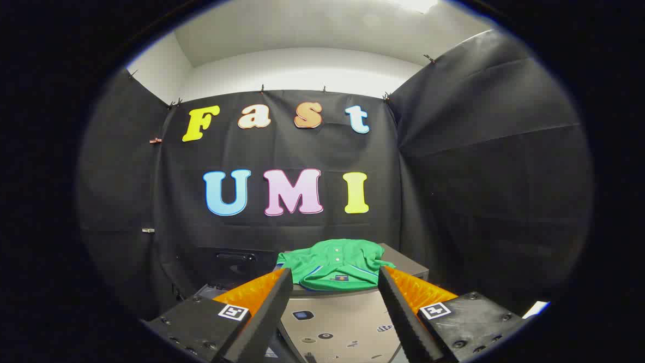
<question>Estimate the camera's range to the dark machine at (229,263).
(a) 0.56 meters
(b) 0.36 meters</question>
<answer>(a)</answer>
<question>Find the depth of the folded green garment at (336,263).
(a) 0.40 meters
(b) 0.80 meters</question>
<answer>(a)</answer>
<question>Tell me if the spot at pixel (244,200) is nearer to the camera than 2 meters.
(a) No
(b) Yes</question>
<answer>(b)</answer>
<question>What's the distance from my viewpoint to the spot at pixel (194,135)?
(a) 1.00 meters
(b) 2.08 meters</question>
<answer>(a)</answer>
